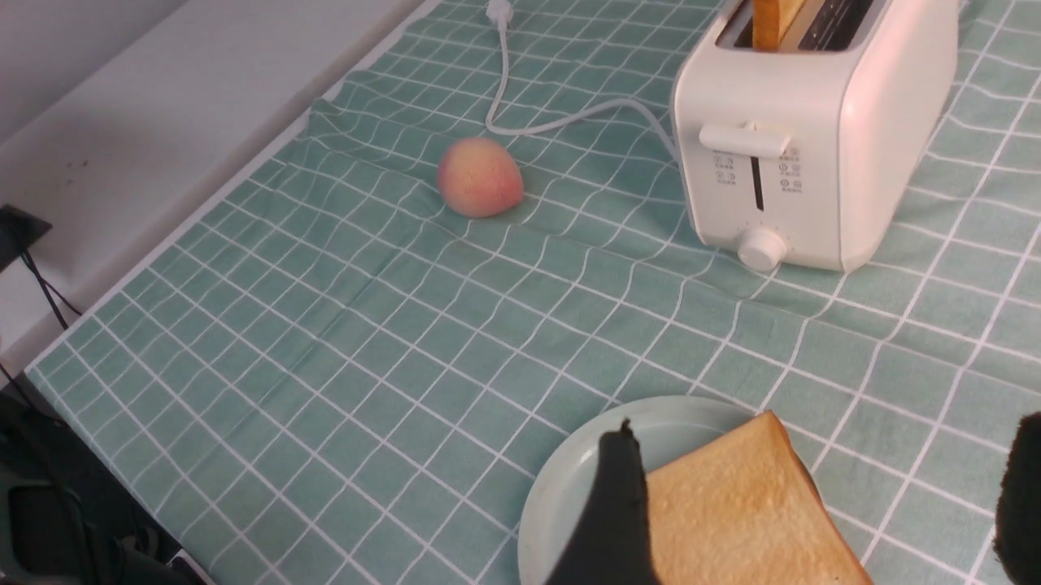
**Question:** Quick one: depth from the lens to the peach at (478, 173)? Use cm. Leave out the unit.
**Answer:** 66.8

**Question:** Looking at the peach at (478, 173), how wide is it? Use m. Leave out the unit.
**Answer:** 0.075

